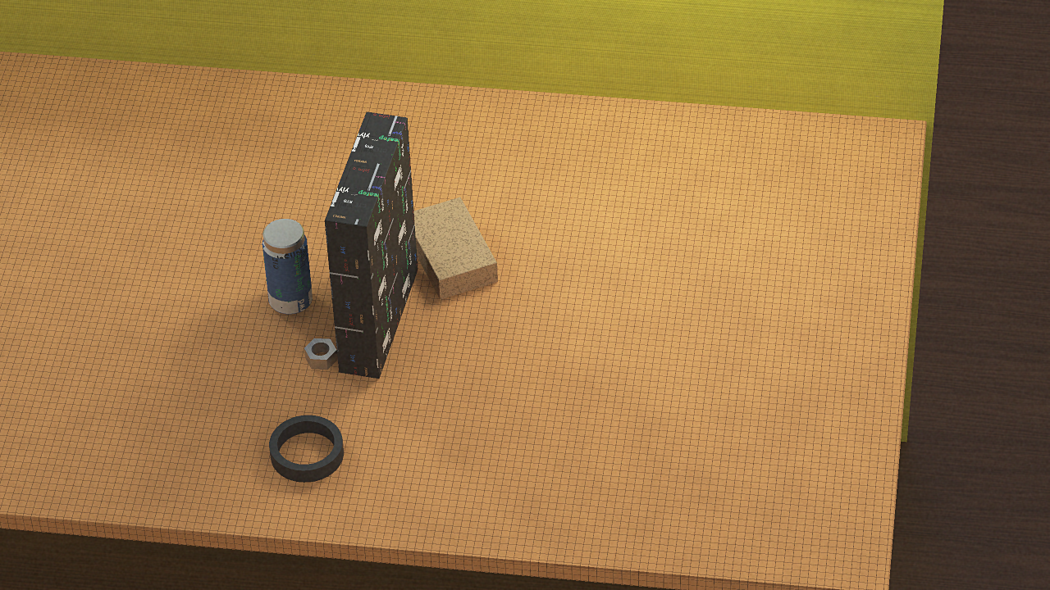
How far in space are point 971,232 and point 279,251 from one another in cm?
158.8

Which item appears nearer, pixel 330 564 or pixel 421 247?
pixel 421 247

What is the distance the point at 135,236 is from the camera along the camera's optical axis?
4.904 metres

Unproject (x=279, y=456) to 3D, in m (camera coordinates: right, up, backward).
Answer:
(-0.325, -0.214, -4.582)

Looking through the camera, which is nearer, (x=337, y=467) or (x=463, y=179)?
(x=337, y=467)

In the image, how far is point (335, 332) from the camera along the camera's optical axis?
465.6 centimetres

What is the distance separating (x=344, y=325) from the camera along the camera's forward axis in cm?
464.2

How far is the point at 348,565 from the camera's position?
17.696 feet

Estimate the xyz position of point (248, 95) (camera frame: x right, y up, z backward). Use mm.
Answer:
(-406, 294, -5098)

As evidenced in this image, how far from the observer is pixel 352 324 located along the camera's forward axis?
15.209 ft

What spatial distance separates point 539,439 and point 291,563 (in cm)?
89.3

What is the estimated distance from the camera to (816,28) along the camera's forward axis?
4924mm

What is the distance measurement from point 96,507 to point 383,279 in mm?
486

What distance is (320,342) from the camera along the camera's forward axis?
15.511 ft

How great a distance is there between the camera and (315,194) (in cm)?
495.2

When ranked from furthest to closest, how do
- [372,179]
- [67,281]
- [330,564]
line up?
[330,564], [67,281], [372,179]

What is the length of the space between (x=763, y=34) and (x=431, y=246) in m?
0.573

